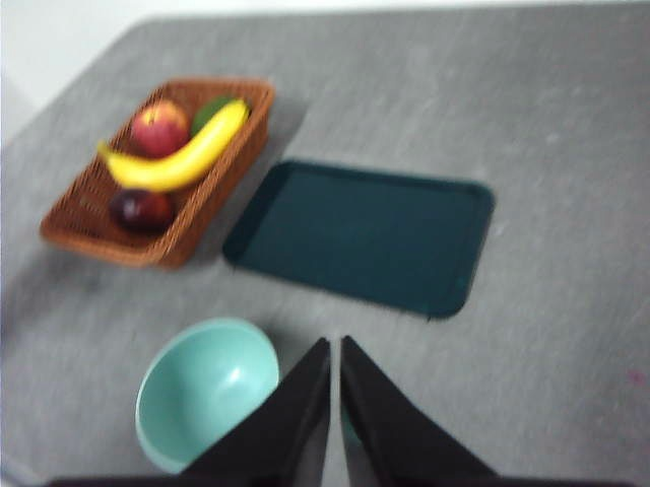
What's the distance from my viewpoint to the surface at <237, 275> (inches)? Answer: 19.4
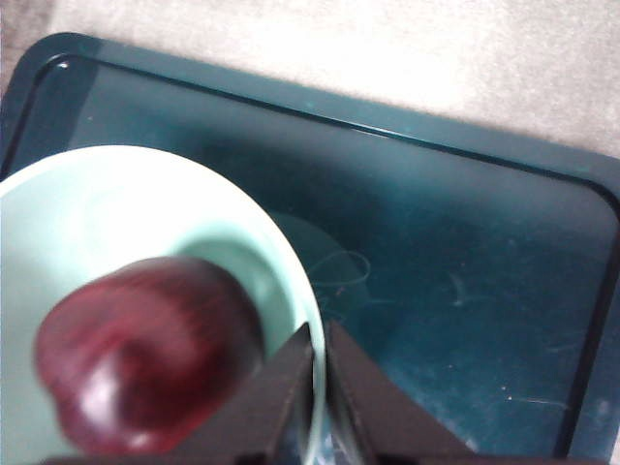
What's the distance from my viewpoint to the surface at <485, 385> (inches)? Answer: 5.8
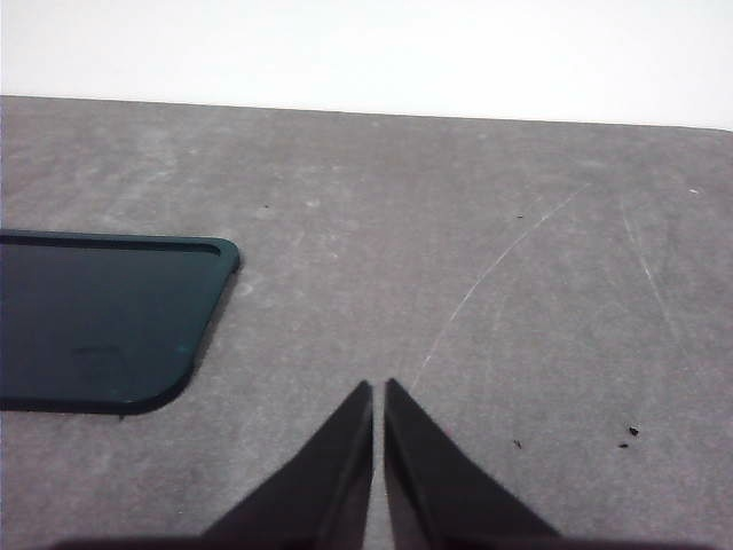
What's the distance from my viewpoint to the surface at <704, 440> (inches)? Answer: 10.3
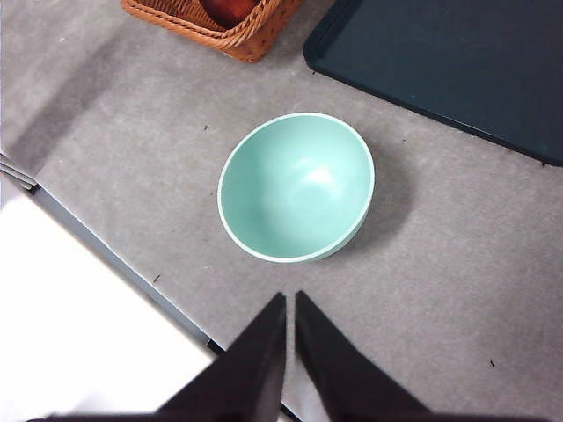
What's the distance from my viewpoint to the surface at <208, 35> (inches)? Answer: 14.5
